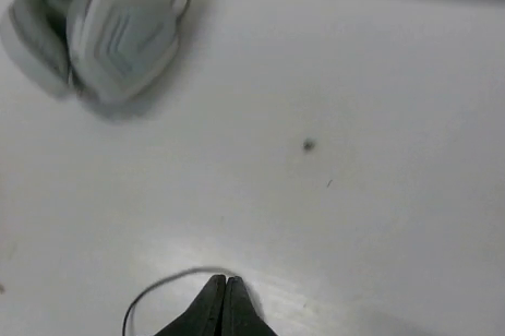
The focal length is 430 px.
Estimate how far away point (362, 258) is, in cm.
32.6
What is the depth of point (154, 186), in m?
0.401
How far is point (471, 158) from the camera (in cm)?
31.4
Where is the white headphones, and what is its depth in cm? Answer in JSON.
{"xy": [92, 34], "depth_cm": 34.9}
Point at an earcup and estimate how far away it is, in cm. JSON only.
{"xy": [33, 45], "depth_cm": 35.7}
